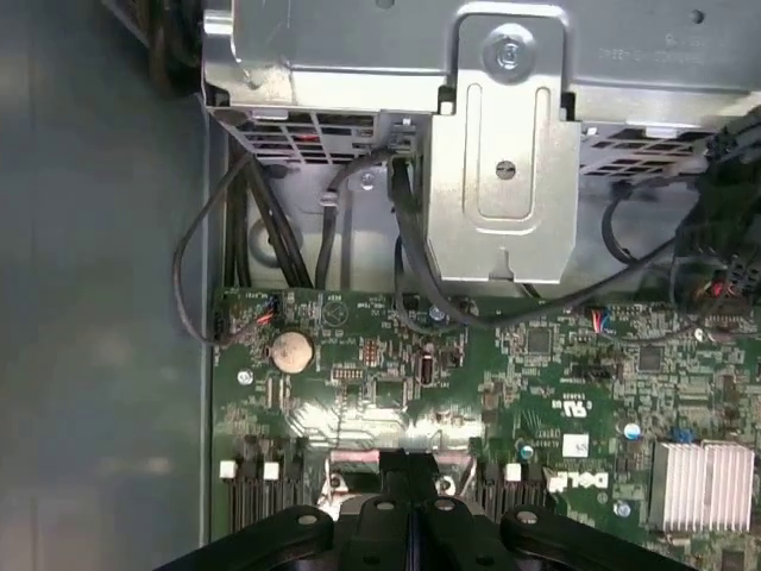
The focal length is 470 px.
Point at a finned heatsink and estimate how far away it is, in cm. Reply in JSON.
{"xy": [702, 482], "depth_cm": 23.6}
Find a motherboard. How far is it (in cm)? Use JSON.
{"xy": [630, 439], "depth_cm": 24.2}
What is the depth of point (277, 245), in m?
0.243
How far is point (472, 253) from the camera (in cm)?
15.3
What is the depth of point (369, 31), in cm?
15.0
